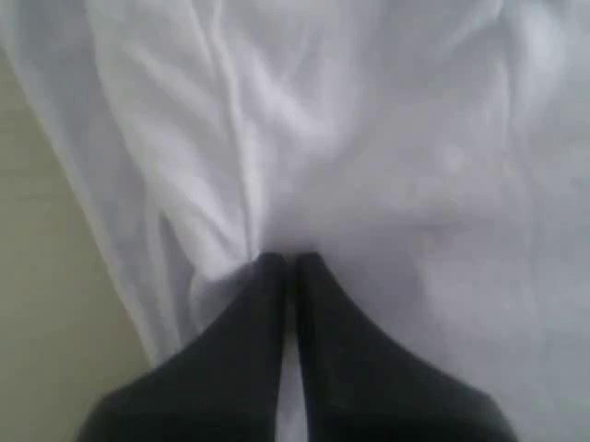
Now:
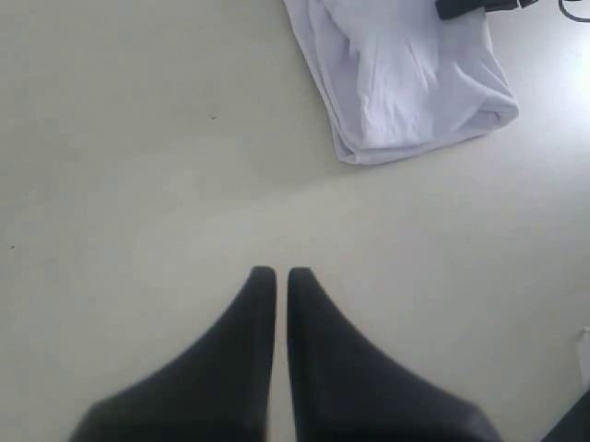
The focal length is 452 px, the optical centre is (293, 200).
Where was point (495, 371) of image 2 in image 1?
out of view
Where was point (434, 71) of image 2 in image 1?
out of view
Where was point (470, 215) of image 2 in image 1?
out of view
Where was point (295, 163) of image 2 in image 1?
out of view
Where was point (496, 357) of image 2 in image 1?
out of view
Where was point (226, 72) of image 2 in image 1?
out of view
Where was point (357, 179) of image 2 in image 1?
out of view
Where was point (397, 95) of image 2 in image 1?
out of view
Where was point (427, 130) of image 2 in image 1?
out of view
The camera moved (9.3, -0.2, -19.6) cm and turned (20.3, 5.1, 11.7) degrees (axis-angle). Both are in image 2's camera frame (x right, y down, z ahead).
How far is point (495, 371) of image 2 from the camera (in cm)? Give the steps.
In image 1: out of view, so can't triangulate
Depth by eye ≈ 40.2 cm
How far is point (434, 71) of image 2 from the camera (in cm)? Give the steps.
In image 1: out of view, so can't triangulate
Depth by eye ≈ 46.0 cm
